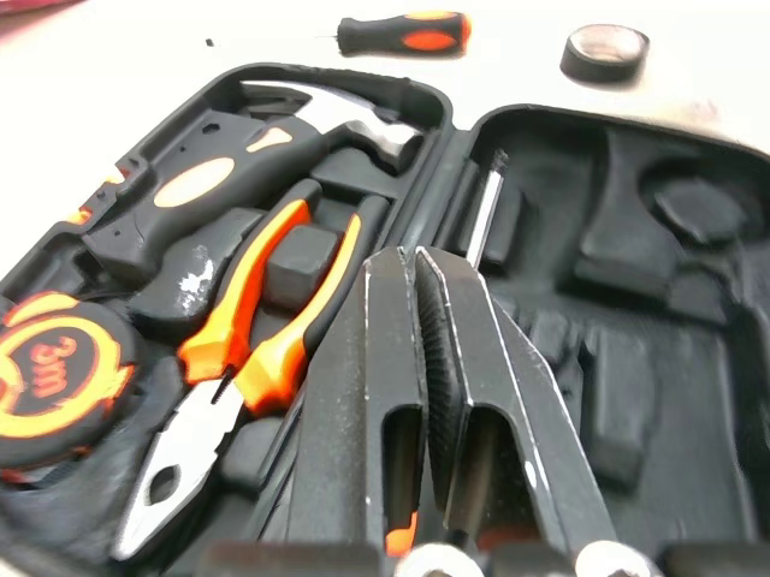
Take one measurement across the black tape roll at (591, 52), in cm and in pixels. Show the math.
Actual size ≈ 4.9 cm
Edges: (563, 50), (644, 58)
Apparent size = sqrt((644 - 563)^2 + (58 - 50)^2) = 81 px
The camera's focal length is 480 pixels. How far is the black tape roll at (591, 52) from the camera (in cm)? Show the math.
Distance = focal length * actual size / apparent size = 480 * 4.9 / 81 = 29.0 cm
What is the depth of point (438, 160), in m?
0.217
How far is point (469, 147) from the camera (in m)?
0.219
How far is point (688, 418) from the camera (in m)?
0.162
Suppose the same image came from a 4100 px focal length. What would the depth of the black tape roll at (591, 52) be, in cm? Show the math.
Distance = focal length * actual size / apparent size = 4100 * 4.9 / 81 = 248.0 cm
